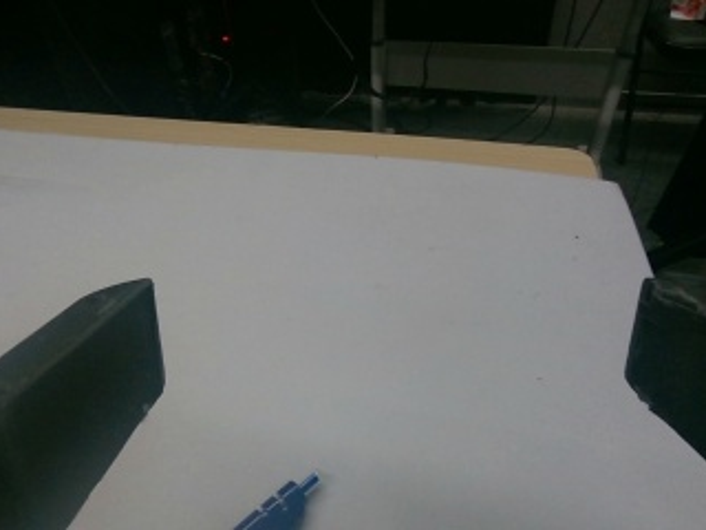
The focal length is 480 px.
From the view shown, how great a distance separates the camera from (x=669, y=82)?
1.79 metres

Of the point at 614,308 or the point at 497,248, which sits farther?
the point at 497,248

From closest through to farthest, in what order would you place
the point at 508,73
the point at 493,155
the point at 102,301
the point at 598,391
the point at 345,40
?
the point at 102,301 < the point at 598,391 < the point at 493,155 < the point at 508,73 < the point at 345,40

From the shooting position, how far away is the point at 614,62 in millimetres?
1397

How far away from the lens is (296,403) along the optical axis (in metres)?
0.24

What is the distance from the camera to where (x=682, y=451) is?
21.3cm

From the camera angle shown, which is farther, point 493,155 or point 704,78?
point 704,78

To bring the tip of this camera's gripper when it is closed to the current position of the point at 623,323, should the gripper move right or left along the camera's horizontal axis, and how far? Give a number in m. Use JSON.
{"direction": "right", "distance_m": 0.146}

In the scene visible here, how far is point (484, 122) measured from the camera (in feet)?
6.34

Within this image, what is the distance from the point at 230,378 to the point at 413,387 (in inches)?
3.73

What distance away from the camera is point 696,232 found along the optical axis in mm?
1154

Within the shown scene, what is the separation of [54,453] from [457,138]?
190.6cm

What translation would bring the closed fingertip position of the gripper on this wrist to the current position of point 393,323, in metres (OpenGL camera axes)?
(0.016, -0.027, -0.164)

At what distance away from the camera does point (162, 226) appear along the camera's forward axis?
0.36 meters

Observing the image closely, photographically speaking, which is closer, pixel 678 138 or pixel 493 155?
pixel 493 155

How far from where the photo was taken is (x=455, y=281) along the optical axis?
0.991 ft

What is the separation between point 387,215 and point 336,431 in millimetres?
181

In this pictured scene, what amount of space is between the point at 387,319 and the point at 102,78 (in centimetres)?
152.8

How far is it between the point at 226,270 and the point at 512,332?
0.601ft

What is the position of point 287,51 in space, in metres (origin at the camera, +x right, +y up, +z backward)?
(-0.223, 0.728, -1.631)

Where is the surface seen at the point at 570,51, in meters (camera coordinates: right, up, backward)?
(0.652, 0.640, -1.439)

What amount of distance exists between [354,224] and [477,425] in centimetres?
17.4

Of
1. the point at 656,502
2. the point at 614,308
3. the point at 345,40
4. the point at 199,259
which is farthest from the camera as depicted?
the point at 345,40

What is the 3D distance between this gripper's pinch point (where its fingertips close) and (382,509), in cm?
12.7

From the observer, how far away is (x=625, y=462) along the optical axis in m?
0.21

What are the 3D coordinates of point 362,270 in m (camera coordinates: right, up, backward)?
(0.006, -0.004, -0.313)

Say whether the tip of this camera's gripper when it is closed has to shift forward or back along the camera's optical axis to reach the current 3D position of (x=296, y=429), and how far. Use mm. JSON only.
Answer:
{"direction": "forward", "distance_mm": 114}
